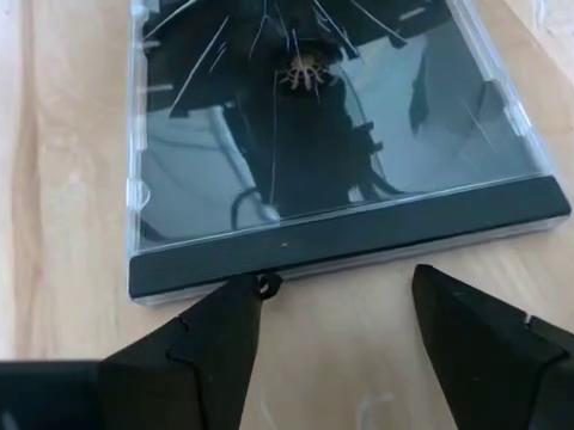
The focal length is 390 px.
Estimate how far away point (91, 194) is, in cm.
13.1
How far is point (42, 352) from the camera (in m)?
0.11
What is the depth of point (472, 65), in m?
0.14
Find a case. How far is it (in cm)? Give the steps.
Location: (337, 149)
Opposite edges: (128, 151), (545, 151)
Size in pixels = 545 − 128 = 417 px
Physical size ≈ 13.6 cm
Distance from the camera = focal length × physical size ÷ size in pixels = 390 × 13.6 ÷ 417 = 12.7 cm
